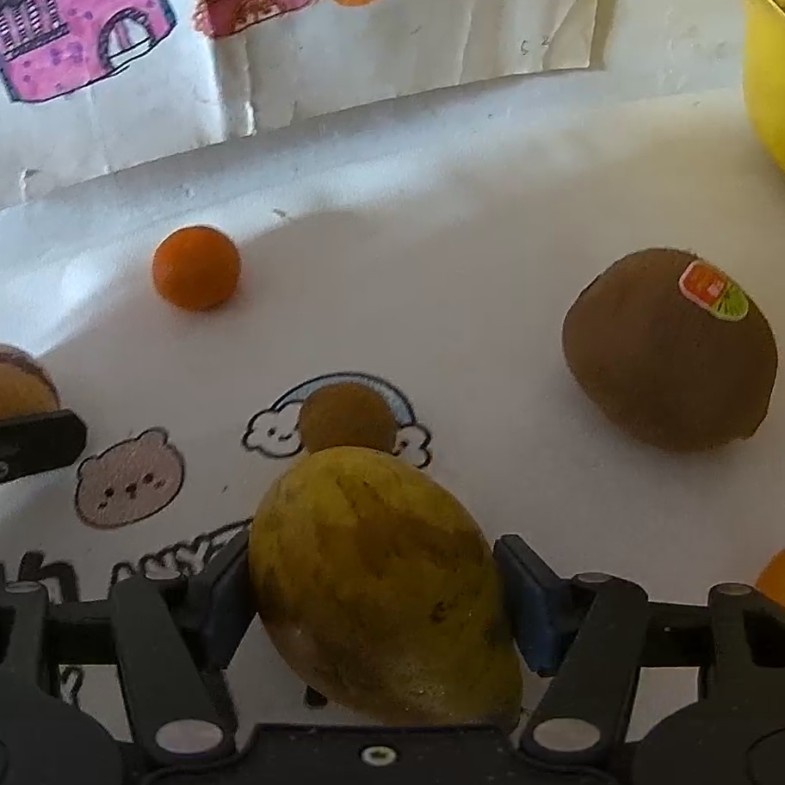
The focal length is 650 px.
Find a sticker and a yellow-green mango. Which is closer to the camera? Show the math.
Sticker: at (713, 291), depth ≈ 15.7 cm
Yellow-green mango: at (381, 587), depth ≈ 10.6 cm
Depths: 10.6 < 15.7
Closer: yellow-green mango
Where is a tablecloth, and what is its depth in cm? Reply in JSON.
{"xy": [459, 217], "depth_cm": 25.8}
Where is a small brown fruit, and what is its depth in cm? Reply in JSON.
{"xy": [349, 419], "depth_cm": 17.5}
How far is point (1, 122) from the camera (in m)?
0.206
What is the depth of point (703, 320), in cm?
15.4
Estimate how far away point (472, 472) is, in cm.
18.6
